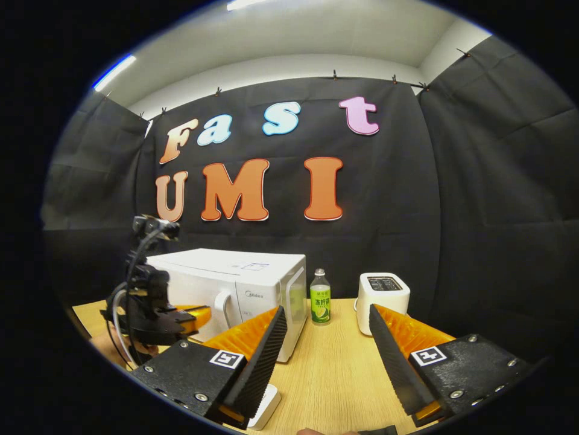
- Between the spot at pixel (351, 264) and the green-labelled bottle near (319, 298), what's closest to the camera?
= green-labelled bottle near (319, 298)
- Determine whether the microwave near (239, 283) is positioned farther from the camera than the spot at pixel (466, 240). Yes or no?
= no
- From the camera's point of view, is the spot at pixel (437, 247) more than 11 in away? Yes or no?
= yes
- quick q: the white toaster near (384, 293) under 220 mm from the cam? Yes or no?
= no
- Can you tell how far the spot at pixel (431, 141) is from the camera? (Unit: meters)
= 0.669
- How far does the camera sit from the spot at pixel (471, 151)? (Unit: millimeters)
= 464
